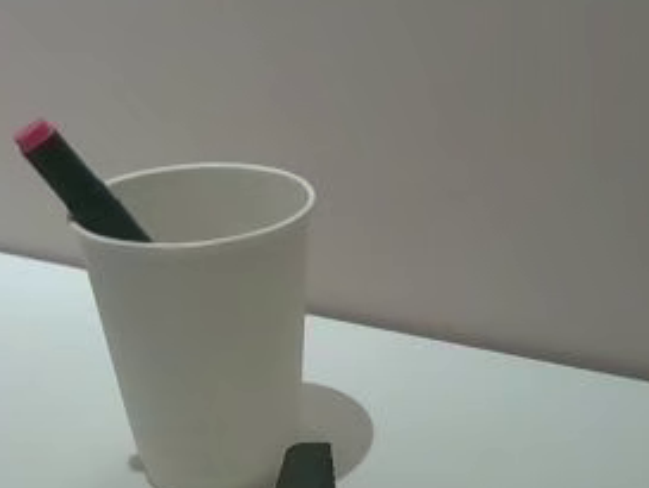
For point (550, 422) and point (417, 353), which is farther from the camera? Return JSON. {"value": "point (417, 353)"}
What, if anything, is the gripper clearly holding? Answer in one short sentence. The gripper isn't clearly holding anything.
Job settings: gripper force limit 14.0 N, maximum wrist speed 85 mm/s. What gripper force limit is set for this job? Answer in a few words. 14.0 N
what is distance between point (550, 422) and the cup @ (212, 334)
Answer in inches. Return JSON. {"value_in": 6}
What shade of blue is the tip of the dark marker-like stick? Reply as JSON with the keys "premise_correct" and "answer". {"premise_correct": false, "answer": "The tip is not blue; it is pinkish red."}
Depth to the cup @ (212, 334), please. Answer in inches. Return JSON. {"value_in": 13}
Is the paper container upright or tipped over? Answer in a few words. It is upright.
